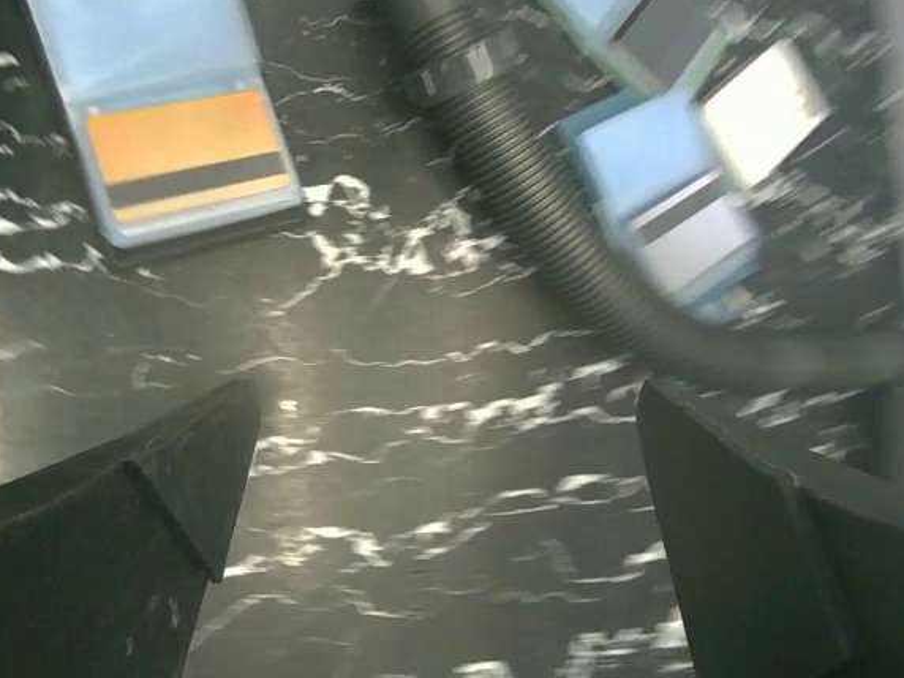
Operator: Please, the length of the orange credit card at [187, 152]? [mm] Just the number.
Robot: 87
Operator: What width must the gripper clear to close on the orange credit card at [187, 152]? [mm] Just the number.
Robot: 56
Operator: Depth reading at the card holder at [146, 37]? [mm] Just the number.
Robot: 340
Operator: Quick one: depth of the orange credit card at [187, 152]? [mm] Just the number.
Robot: 341
